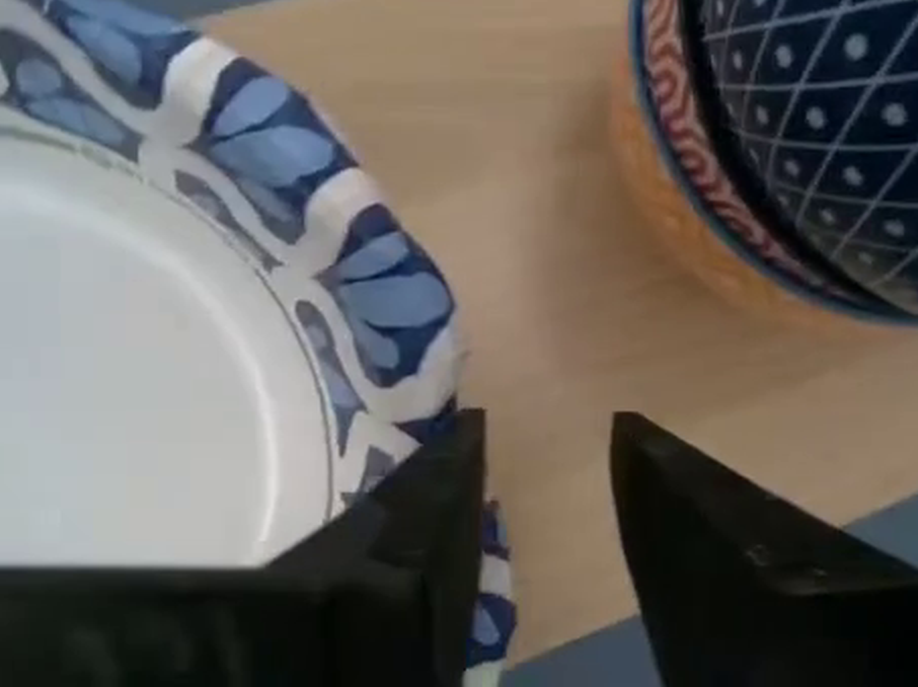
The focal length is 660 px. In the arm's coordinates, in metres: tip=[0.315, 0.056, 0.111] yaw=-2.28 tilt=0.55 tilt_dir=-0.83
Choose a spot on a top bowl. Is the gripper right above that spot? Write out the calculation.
Top bowl: pixel (908, 179)
Spot straight below the gripper: (509, 443)
Offset right in the image ~ 0.042 m
Offset up in the image ~ 0.032 m
Image right, in the arm's axes = (cos(yaw), sin(yaw)) = (cos(-2.28), sin(-2.28)) = (-0.651, -0.759)
Image up, in the arm's axes = (-sin(yaw), cos(yaw)) = (0.759, -0.651)
Move = offset right * image right + offset up * image up = 0.042 * (-0.651, -0.759) + 0.032 * (0.759, -0.651) = (-0.003, -0.053) m
Target = tip + move = (0.315, 0.056) + (-0.003, -0.053) = (0.312, 0.003) m
Length of the move = sqrt((-0.003)**2 + (-0.053)**2) = 0.053 m
Lined up (within 0.02 m)? 0.053 >= 0.02, so no
